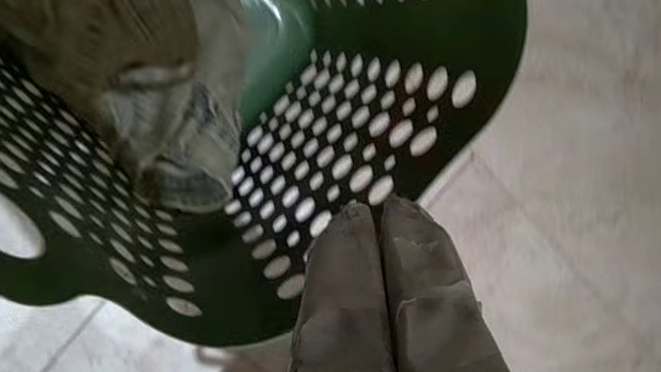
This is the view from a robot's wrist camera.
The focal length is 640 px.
> What's the depth of the spot near <133, 37> in this frame, in mm? Answer in a sentence.
The spot near <133, 37> appears at a camera distance of 426 mm.
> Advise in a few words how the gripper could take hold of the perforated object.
Pinch it by its thin outer edge.
> Estimate depth: the surface at <516, 128>. (Unit: mm) Tell me briefly.
The depth at the surface at <516, 128> is 724 mm.
> Judging from the image, how far is the spot near <133, 37> from the surface at <652, 366>, in mm? Answer in a sentence.
Between the spot near <133, 37> and the surface at <652, 366>, the distance is 814 mm.
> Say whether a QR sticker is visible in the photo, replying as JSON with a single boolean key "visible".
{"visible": false}
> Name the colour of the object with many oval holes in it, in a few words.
Dark green
